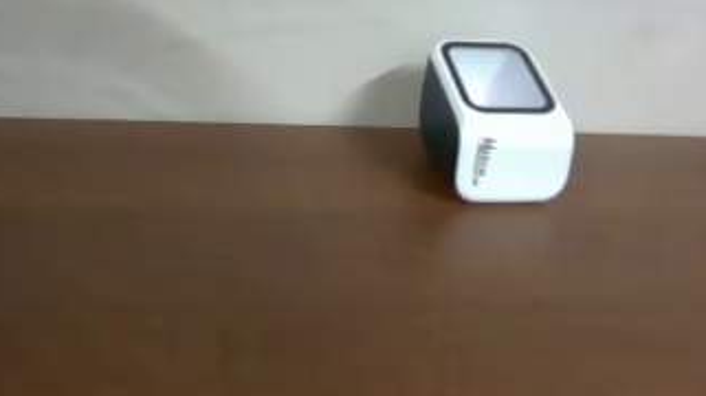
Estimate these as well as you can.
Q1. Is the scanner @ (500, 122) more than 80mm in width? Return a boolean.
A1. true

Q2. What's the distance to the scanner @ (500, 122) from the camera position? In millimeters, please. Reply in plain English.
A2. Measured from the camera, the scanner @ (500, 122) is 508mm away.

